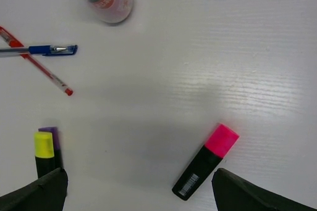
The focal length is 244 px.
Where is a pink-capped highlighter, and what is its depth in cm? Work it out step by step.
Position in the image: (204, 161)
Endpoints: (179, 196), (229, 128)
Span in the image = √((229 - 179)² + (196 - 128)²) = 84 px
True span ≈ 10.4 cm
Distance = focal length × true span / span in the image = 244 × 10.4 / 84 = 30.2 cm
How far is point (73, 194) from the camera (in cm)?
35.7
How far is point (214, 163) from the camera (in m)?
0.285
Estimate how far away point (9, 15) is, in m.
0.335
